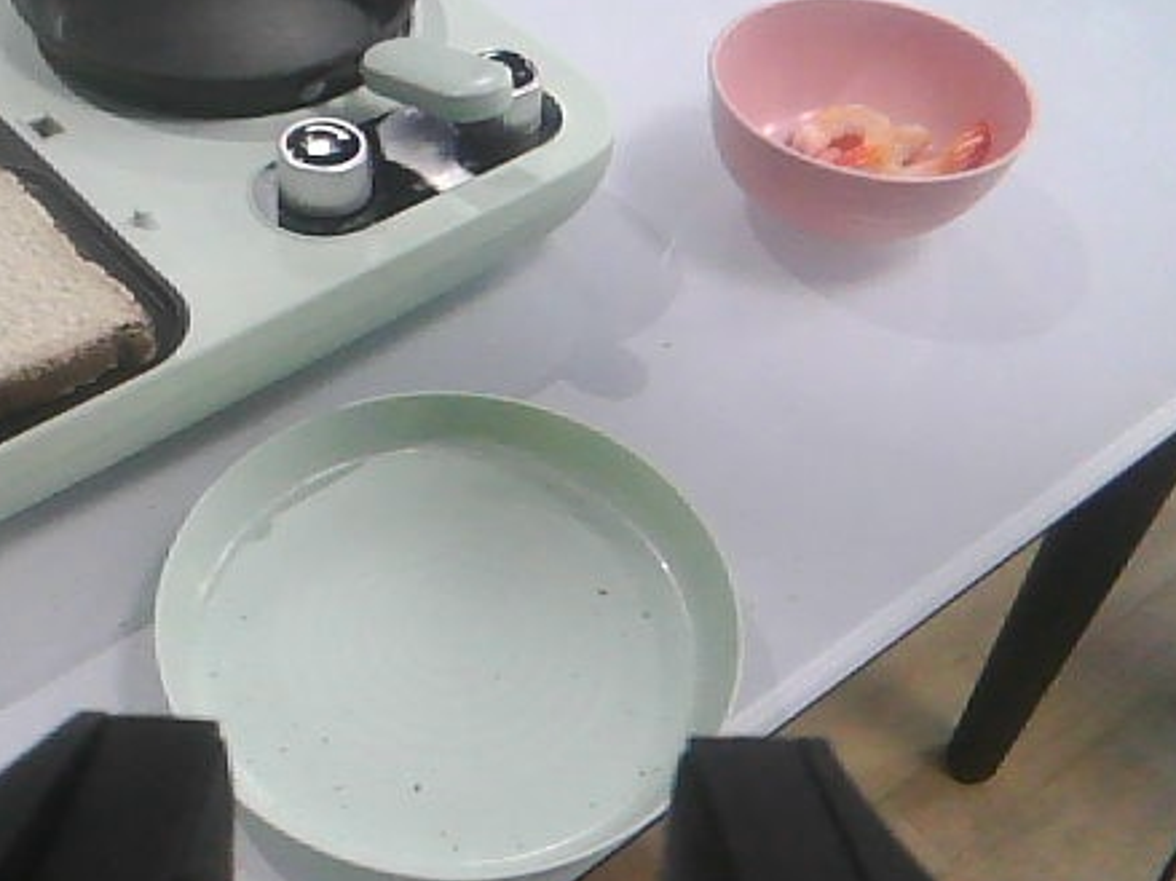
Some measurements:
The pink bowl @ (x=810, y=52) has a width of 13.4 centimetres.
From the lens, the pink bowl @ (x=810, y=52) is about 59.9 centimetres away.
